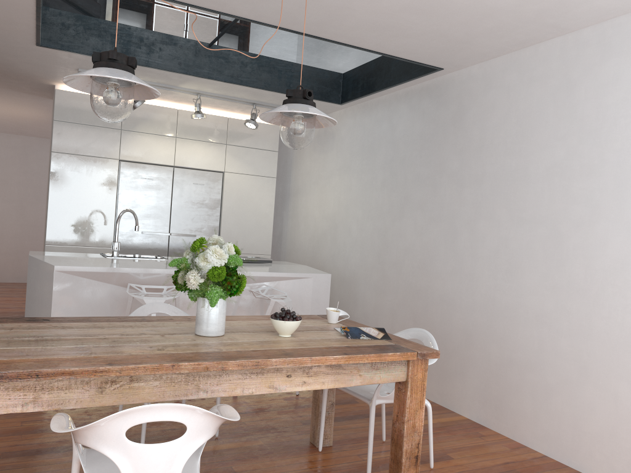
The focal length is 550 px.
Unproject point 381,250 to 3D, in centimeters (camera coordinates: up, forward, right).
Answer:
(-13, 486, 59)

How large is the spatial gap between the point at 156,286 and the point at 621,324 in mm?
2980

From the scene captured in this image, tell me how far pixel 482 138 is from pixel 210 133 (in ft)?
10.7

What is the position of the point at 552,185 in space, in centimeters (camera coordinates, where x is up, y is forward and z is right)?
(31, 329, 143)

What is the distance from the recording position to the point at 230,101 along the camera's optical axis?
5517mm

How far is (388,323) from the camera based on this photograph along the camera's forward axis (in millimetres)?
4709

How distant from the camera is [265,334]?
2509 millimetres

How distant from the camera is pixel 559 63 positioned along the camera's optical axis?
330cm

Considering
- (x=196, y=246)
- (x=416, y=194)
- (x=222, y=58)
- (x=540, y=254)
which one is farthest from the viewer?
(x=222, y=58)

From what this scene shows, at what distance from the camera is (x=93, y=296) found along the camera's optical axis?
12.6 feet

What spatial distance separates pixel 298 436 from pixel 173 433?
2.38 ft

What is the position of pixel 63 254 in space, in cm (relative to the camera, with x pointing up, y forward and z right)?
(-14, 437, -202)

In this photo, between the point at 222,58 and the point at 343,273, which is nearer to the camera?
the point at 222,58

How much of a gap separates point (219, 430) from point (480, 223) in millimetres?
2196

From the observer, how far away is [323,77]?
531 cm

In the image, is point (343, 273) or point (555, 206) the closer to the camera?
point (555, 206)

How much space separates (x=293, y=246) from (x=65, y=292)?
3.17 meters

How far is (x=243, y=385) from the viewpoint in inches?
80.9

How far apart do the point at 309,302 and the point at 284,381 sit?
95.6 inches

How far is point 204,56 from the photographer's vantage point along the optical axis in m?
4.78

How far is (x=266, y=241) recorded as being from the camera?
6427 mm

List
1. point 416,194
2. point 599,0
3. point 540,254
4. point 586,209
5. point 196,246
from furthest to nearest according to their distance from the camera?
point 416,194 > point 540,254 > point 586,209 > point 599,0 > point 196,246

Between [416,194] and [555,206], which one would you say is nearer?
[555,206]
